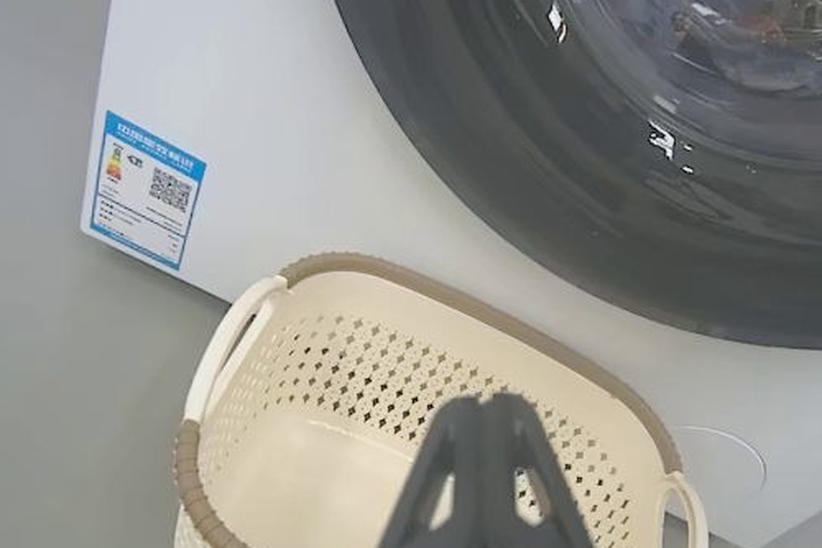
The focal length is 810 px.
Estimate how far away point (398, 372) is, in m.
0.575
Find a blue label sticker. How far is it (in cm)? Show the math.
Position in the image: (147, 180)
Endpoints: (96, 178), (194, 205)
Size in the image = sqrt((194 - 96)^2 + (205 - 178)^2) = 102 px
Actual size: about 7.0 cm
Depth = focal length * actual size / size in the image = 810 * 7.0 / 102 = 55.6 cm
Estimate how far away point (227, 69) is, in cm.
46.5
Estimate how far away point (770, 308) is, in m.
0.444
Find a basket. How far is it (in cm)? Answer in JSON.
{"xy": [350, 344], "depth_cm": 56.0}
